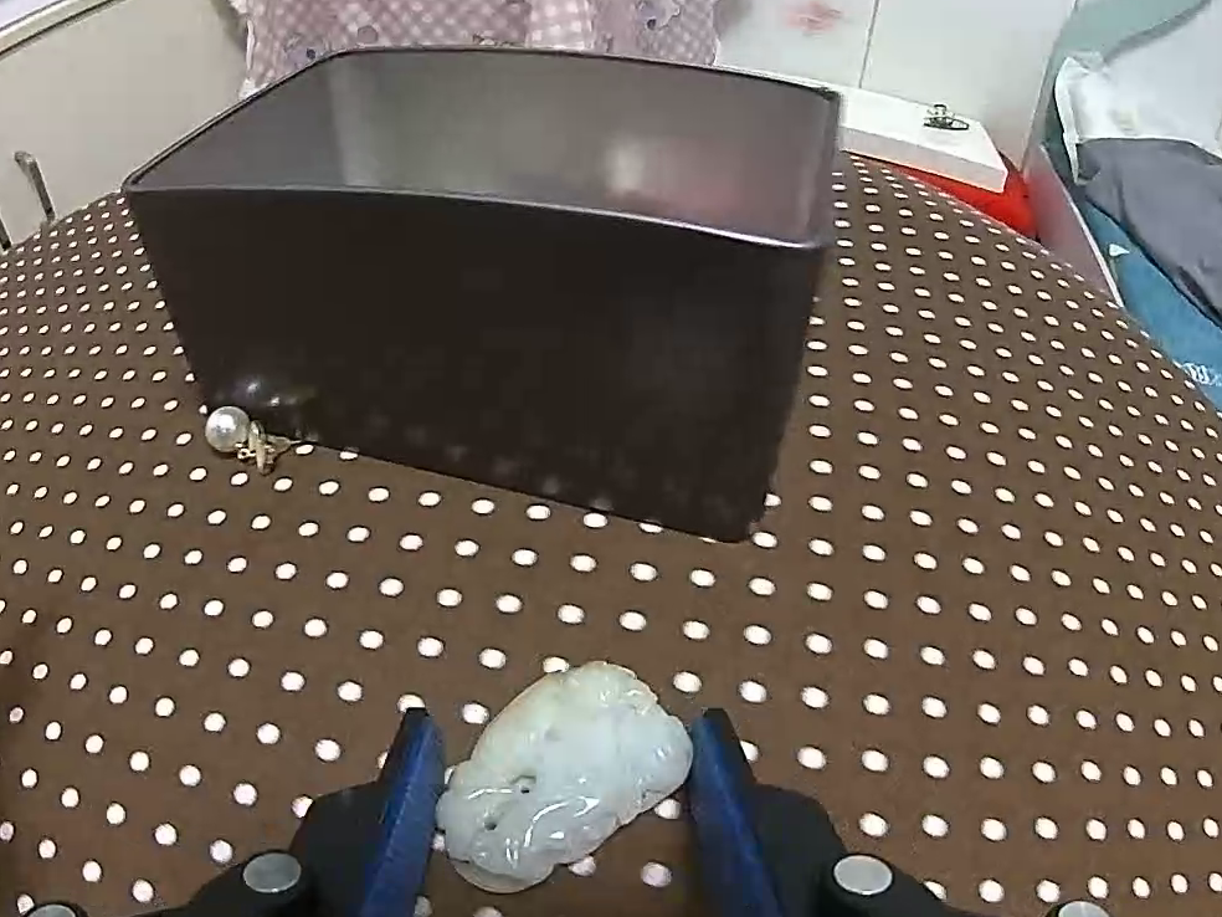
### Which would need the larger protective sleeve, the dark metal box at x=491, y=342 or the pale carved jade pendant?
the dark metal box

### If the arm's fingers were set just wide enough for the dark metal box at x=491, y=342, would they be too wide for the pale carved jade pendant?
yes

